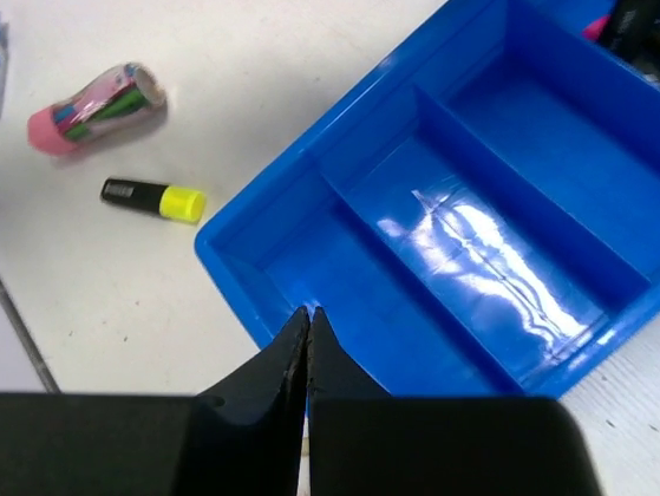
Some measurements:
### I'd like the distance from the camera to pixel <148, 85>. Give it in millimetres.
413 millimetres

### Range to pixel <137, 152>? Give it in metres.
0.433 metres

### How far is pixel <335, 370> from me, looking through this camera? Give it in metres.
0.093 metres

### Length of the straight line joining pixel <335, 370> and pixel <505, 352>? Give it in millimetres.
231 millimetres

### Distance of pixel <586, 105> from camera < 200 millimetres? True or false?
False

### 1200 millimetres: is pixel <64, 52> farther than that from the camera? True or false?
False

